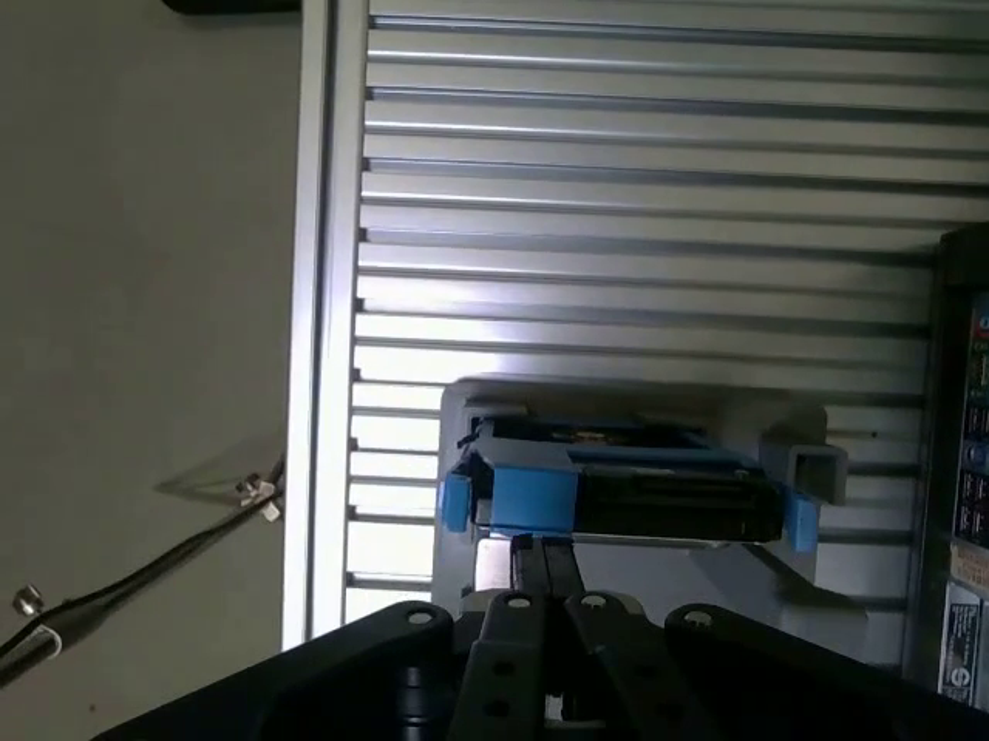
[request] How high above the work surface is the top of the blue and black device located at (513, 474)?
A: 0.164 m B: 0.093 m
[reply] A
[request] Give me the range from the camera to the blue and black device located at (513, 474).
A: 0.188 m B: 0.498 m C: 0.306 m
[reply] A
